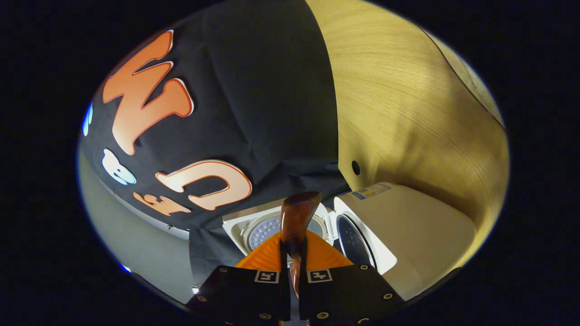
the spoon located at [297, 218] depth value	96 millimetres
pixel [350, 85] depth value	283 millimetres
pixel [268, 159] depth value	421 millimetres
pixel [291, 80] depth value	286 millimetres
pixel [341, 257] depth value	81 millimetres
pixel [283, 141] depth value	397 millimetres
